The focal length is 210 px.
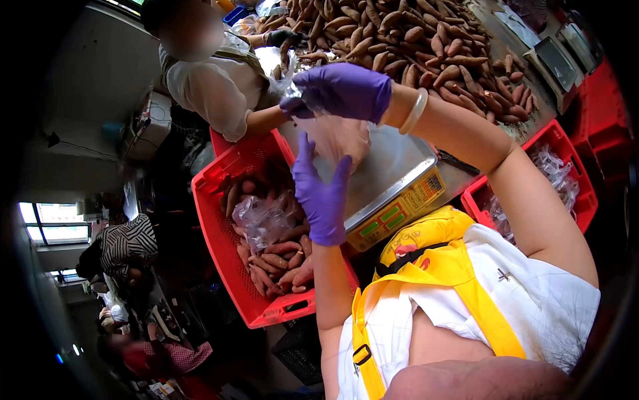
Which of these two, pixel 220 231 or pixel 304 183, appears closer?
pixel 304 183

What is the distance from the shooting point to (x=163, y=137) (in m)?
1.223

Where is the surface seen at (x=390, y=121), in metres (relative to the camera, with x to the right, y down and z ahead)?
(0.072, -0.095, 0.227)

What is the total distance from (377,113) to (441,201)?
1.648 ft

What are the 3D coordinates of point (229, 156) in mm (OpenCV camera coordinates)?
(-390, -168, 712)

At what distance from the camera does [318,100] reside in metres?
0.259

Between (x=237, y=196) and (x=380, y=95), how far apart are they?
2.387 ft

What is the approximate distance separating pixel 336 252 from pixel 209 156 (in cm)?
178.3

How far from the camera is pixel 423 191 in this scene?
54.1 centimetres

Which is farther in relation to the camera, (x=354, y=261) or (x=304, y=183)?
(x=354, y=261)

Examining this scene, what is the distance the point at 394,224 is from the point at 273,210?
41.1 centimetres

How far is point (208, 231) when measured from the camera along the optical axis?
67.8 centimetres

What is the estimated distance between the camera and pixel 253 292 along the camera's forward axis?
2.369 feet

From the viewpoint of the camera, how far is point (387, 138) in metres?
0.547

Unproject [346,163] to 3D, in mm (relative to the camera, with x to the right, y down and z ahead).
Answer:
(23, -53, 292)

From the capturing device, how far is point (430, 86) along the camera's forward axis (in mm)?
540

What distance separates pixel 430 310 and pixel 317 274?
0.692 feet

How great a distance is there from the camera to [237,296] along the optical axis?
0.625 m

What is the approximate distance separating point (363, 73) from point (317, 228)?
227 millimetres

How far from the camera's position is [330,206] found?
0.300 m
